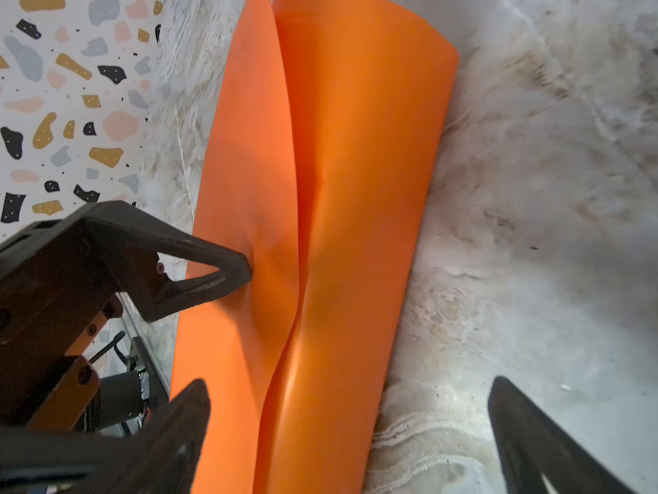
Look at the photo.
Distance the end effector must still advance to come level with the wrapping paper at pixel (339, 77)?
Something like 70 millimeters.
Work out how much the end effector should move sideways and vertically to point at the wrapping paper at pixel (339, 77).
5 millimeters to the left and 82 millimeters up to line up with the wrapping paper at pixel (339, 77).
